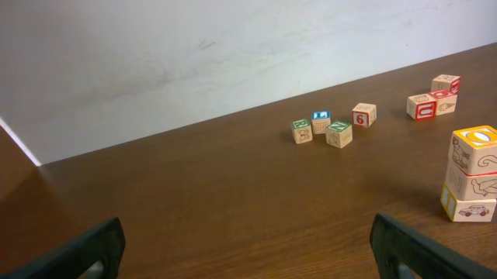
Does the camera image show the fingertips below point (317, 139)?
yes
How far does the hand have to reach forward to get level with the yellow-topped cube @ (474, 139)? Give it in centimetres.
~12.7 cm
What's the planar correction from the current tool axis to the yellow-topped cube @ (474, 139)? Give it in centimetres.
right 19.9 cm; down 2.4 cm
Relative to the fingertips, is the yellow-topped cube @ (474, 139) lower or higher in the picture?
higher
